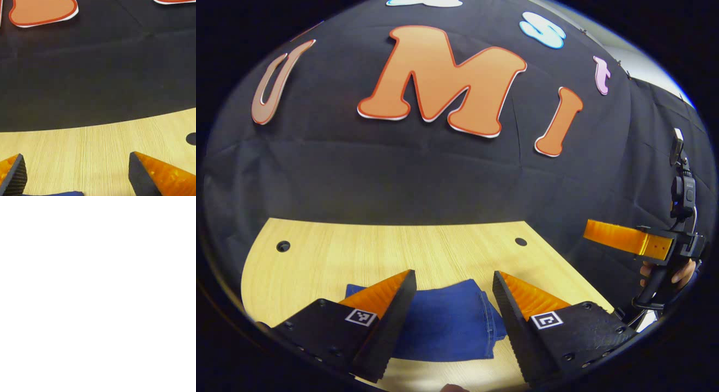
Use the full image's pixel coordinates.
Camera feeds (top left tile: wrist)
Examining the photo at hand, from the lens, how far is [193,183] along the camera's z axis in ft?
0.35

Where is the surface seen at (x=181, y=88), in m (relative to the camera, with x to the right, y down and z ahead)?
(0.229, -0.021, 0.535)

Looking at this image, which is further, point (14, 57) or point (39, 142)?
point (39, 142)

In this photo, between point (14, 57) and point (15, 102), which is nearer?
point (14, 57)

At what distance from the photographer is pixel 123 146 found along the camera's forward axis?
1.718 feet

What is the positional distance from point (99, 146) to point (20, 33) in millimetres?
376

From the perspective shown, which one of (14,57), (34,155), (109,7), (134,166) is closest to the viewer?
(134,166)

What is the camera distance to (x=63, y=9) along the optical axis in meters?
0.38

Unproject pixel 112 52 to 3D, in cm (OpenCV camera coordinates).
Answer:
(3.5, -11.3, 45.1)

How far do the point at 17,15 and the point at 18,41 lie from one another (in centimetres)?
7.0

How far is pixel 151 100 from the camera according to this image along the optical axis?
556 mm

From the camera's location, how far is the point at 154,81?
0.51 meters

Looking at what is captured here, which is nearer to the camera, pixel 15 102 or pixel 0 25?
pixel 0 25

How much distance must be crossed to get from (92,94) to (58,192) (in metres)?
0.29

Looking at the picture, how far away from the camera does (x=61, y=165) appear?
0.50m

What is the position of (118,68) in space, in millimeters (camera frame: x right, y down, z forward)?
(48, -76, 481)

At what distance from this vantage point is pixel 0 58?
1.487 feet

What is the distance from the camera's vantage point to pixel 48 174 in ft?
1.56

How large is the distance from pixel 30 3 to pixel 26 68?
0.589ft

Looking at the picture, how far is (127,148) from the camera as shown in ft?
1.68

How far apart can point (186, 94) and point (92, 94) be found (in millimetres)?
264

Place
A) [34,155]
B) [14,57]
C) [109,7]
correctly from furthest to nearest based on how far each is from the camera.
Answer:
[34,155]
[14,57]
[109,7]

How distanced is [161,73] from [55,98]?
28.3cm
